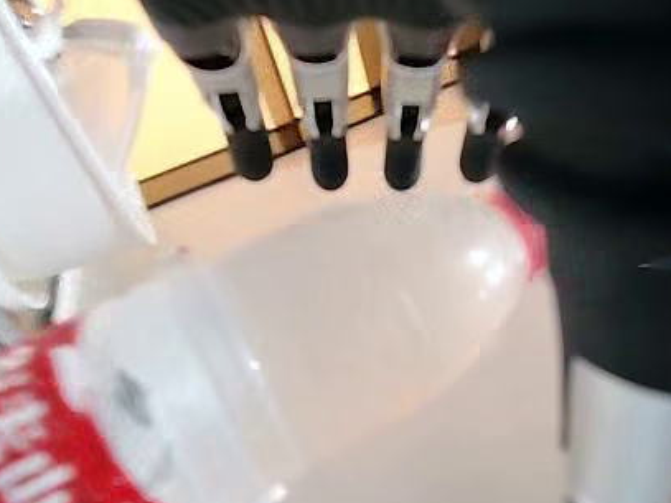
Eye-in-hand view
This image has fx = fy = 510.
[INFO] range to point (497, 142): 6 in
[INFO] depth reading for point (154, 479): 4 in
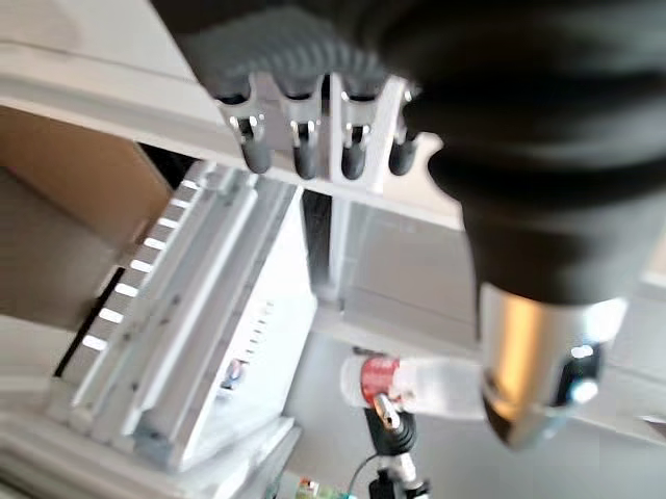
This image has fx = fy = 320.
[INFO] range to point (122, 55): 11 in
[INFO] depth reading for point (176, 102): 12 in
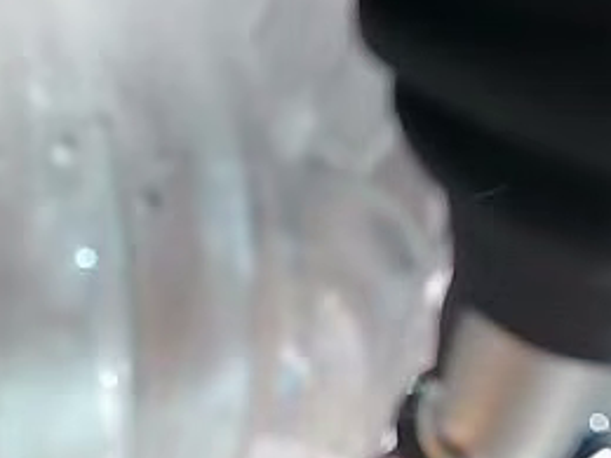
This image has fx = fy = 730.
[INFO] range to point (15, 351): 4 in
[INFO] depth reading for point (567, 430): 5 in
